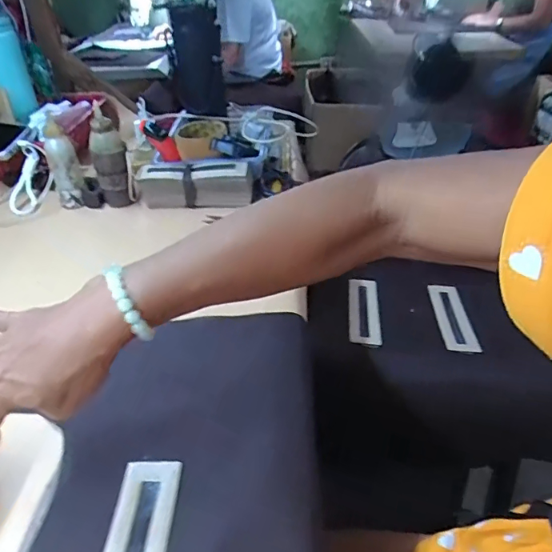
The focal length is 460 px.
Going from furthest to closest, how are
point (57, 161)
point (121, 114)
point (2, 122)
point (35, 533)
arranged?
point (121, 114), point (2, 122), point (57, 161), point (35, 533)

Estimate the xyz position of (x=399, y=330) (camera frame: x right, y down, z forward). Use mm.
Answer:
(168, 73, 628)

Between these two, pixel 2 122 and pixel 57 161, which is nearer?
pixel 57 161

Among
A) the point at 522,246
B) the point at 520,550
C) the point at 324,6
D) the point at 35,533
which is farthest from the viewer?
the point at 324,6

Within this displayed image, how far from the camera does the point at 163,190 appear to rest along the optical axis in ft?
2.238

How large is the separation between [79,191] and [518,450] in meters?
0.718

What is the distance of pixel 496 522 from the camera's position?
39.8cm

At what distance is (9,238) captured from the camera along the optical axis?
2.128 feet

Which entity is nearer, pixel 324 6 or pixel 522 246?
pixel 522 246

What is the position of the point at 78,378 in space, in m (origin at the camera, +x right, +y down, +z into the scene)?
(-0.115, 0.060, 0.270)

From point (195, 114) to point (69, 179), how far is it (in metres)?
0.230

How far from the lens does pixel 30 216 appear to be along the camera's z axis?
683 mm

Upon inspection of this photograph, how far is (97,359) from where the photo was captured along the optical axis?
0.270 metres

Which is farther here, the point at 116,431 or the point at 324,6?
the point at 324,6

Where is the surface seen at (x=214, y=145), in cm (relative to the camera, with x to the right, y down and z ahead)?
(-8.8, -18.8, 66.7)

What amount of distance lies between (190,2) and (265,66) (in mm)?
1318

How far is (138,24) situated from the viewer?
2076 mm

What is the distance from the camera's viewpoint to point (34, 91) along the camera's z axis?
0.818 meters

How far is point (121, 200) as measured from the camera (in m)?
0.692

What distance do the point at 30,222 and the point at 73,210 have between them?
61mm

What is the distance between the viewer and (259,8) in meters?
1.796

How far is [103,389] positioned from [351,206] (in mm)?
263

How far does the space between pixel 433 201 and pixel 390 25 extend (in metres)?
1.958
